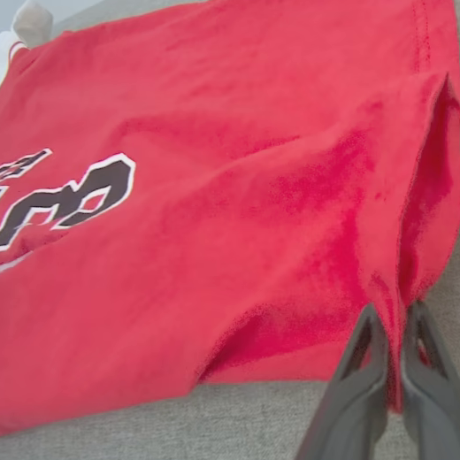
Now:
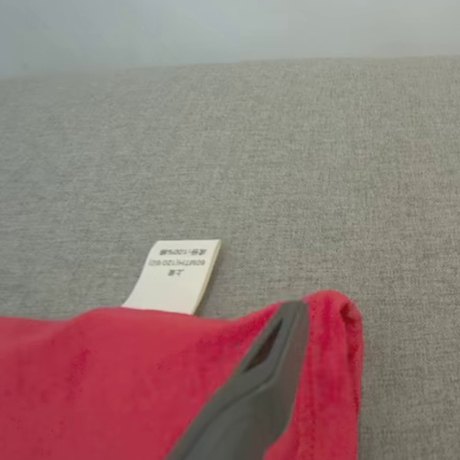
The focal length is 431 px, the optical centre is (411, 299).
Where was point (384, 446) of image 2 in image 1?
out of view
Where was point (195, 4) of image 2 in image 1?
out of view
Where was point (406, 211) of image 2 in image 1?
out of view
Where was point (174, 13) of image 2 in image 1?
out of view
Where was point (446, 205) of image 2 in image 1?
out of view
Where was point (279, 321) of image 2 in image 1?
on the gripper
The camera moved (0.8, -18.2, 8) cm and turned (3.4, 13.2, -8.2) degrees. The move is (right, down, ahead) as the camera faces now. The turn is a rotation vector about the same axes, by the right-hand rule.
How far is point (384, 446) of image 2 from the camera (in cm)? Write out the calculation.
In image 1: out of view, so can't triangulate
Estimated depth ≈ 12.8 cm
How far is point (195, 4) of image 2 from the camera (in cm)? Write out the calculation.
In image 1: out of view, so can't triangulate
Estimated depth ≈ 34.6 cm
